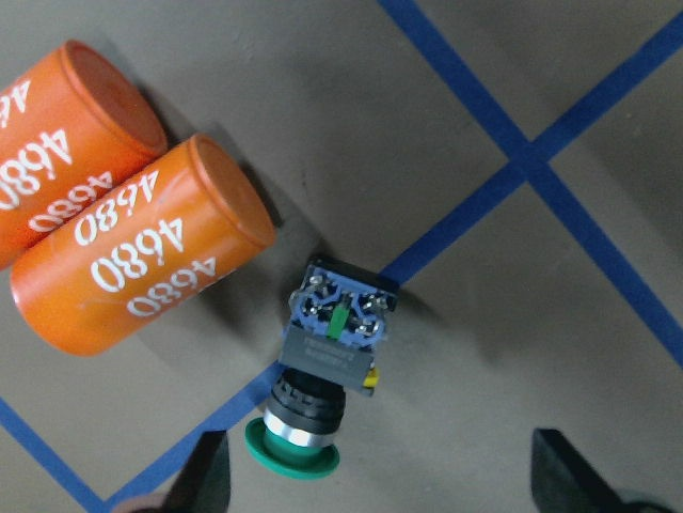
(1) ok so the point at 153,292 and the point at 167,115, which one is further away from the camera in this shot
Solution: the point at 167,115
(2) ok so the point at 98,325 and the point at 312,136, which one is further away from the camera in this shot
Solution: the point at 312,136
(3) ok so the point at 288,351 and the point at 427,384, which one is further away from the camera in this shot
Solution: the point at 427,384
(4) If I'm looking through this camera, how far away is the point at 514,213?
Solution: 19.1 cm
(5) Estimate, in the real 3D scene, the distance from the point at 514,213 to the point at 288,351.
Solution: 10.0 cm
